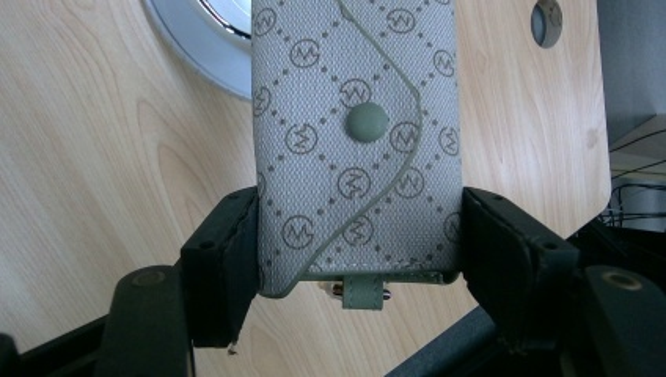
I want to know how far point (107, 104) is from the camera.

19.9 centimeters

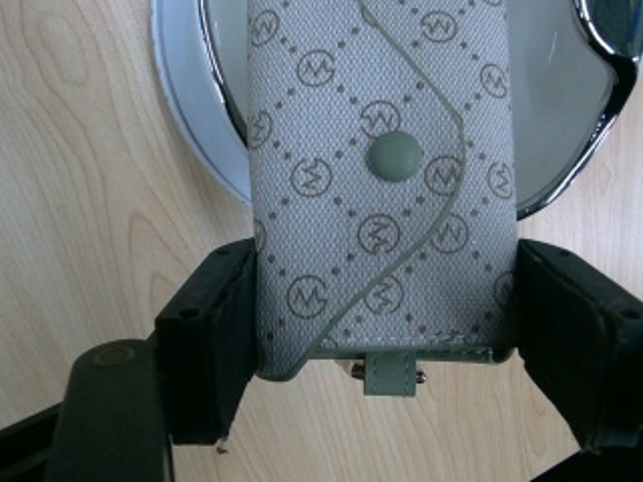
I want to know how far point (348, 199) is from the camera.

8.1 centimeters

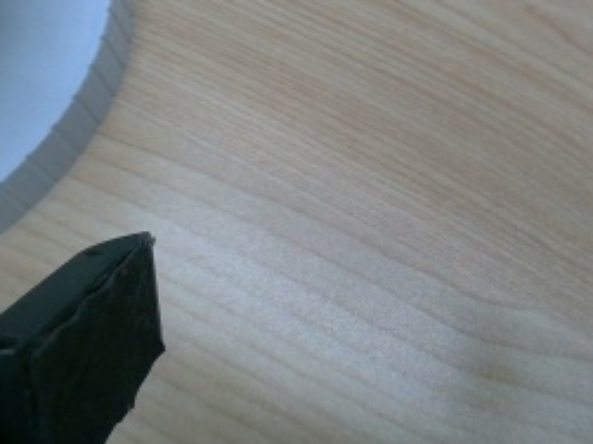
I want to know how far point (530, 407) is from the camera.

12.0 centimeters

